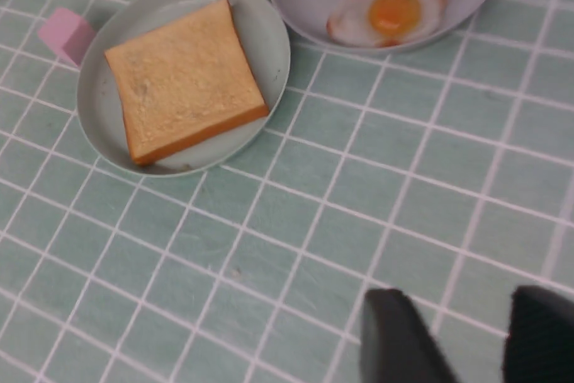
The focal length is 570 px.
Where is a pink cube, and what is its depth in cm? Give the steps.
Position in the image: (66, 33)
Edges: (48, 19), (86, 49)
Size in pixels = √((86 − 48)² + (49 − 19)²) = 48 px
Actual size ≈ 4.4 cm
Depth = focal length × actual size / size in pixels = 570 × 4.4 / 48 = 52.2 cm
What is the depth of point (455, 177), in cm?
39.3
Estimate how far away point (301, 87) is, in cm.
45.9
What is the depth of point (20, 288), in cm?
46.7
